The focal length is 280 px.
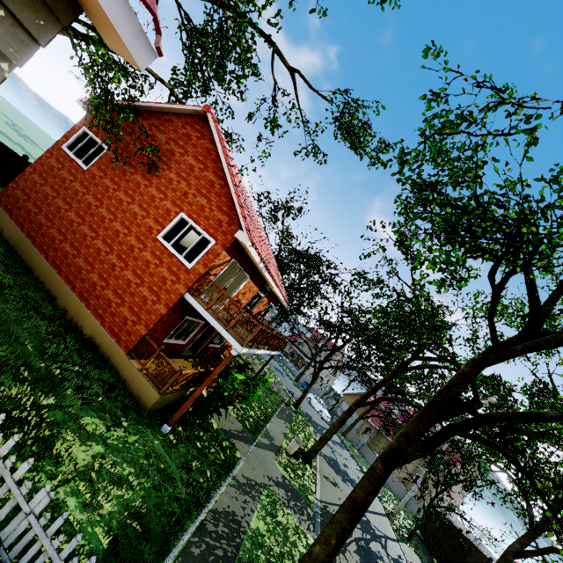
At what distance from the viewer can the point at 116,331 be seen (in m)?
10.2

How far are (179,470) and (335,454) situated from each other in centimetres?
2144

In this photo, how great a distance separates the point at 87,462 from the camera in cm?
640

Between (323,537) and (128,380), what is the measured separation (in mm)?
7439

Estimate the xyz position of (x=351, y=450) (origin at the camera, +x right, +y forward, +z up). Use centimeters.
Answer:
(797, 3209, -1931)

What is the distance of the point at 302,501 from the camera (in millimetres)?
13055

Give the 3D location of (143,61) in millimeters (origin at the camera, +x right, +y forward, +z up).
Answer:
(-1189, 2432, 1904)

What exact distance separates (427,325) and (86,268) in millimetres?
12854

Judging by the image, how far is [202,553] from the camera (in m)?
6.81

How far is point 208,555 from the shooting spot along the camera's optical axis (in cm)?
690

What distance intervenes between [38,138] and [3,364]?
75944 mm

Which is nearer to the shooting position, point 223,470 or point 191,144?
point 223,470

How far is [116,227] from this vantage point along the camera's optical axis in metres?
11.4

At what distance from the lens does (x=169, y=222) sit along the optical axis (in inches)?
438

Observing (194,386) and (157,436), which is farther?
(194,386)

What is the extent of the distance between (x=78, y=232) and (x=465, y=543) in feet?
119

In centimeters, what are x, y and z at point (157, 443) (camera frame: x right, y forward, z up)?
(-381, 868, -500)

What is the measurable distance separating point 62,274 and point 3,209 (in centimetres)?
471

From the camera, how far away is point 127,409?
29.1 ft

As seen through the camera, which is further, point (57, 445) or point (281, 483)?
point (281, 483)

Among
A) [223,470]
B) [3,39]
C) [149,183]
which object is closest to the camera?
[3,39]

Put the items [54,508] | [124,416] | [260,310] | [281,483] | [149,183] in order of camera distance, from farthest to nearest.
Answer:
[260,310] > [281,483] > [149,183] > [124,416] > [54,508]

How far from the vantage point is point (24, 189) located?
12.5 m
